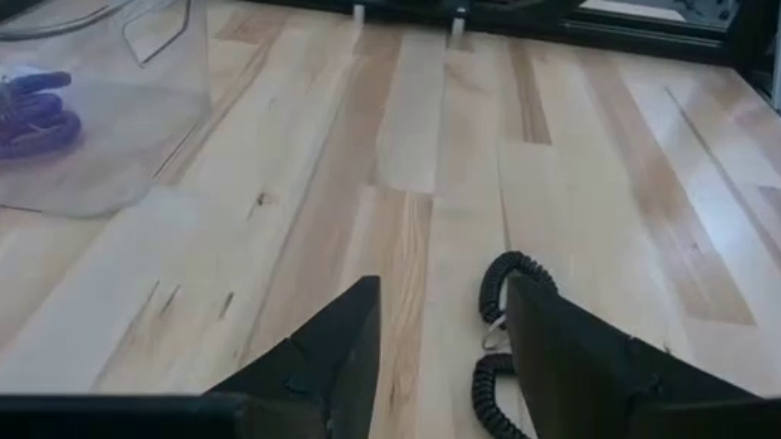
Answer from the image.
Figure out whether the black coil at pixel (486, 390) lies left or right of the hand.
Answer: right
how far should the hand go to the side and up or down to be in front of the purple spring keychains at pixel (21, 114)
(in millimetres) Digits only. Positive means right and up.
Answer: [-257, 12]
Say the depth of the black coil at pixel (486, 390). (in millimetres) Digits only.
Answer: 212
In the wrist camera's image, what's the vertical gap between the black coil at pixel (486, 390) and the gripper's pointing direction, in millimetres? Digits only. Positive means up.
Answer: -89
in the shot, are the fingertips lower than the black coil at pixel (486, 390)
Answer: no
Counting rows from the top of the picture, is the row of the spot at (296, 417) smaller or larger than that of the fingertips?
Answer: larger
